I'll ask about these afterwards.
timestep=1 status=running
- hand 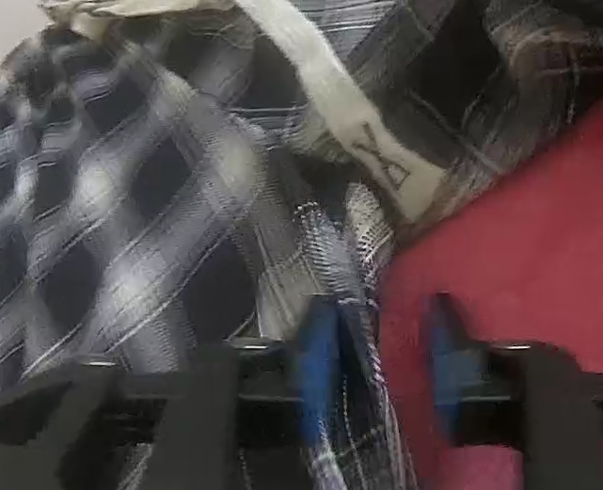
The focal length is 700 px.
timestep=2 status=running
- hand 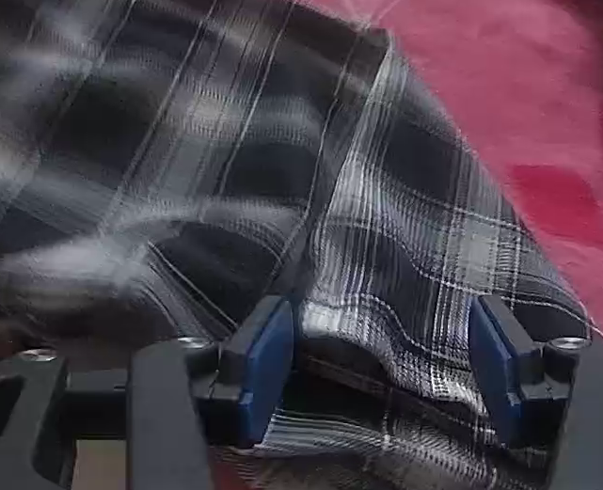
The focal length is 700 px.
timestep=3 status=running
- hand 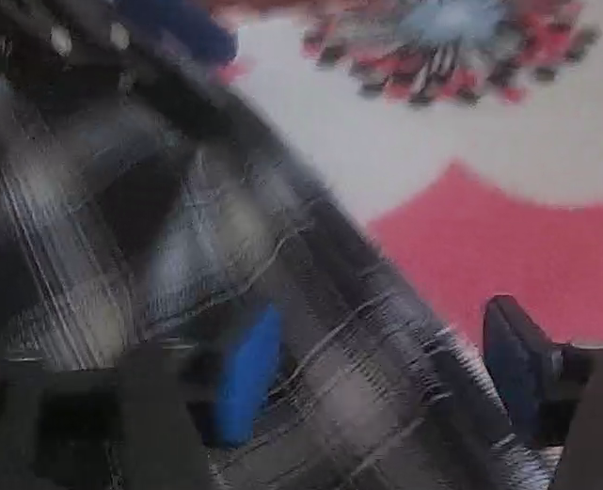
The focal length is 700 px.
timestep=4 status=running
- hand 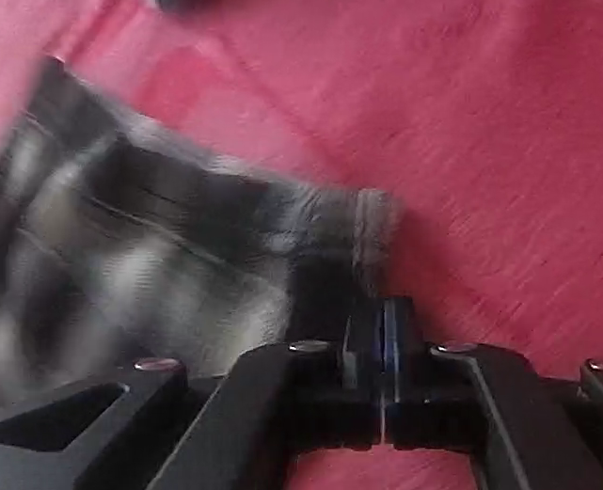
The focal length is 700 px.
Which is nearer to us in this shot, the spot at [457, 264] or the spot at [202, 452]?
the spot at [202, 452]
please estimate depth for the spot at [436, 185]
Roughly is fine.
~0.16 m
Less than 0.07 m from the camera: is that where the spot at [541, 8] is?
nope
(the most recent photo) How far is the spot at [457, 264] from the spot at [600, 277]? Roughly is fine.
~0.03 m
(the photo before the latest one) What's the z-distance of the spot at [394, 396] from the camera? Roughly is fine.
~0.17 m
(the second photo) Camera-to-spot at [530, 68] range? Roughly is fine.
~0.32 m
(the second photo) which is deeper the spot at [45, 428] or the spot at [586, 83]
the spot at [586, 83]
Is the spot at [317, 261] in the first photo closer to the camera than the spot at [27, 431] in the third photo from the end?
nope
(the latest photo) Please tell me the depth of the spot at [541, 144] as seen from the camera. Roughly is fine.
~0.15 m
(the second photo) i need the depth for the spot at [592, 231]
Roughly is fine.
~0.27 m
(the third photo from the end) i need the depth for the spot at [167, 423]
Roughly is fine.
~0.08 m
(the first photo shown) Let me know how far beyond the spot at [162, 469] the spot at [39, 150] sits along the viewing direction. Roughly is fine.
~0.26 m
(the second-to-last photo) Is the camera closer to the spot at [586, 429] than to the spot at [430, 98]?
yep
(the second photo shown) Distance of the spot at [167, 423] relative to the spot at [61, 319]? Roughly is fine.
~0.08 m
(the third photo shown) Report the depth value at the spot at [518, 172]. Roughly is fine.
~0.23 m
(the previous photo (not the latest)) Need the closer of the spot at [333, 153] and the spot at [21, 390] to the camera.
the spot at [21, 390]
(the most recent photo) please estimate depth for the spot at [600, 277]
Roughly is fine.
~0.13 m
